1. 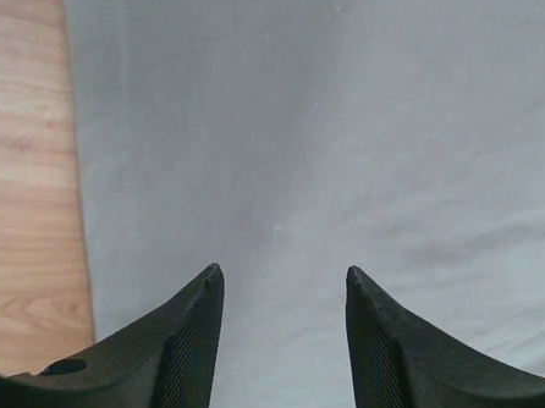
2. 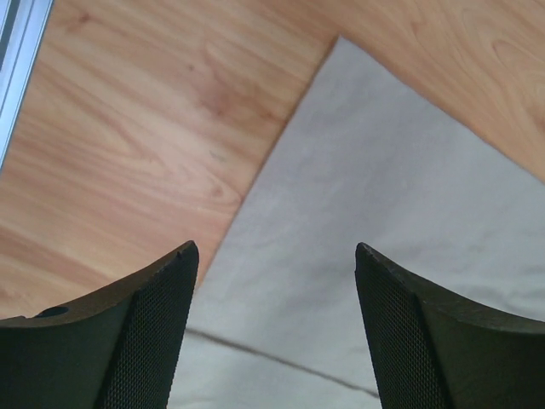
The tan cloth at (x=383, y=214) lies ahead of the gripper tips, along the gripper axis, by 3 inches.
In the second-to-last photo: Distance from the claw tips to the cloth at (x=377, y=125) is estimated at 5 inches.
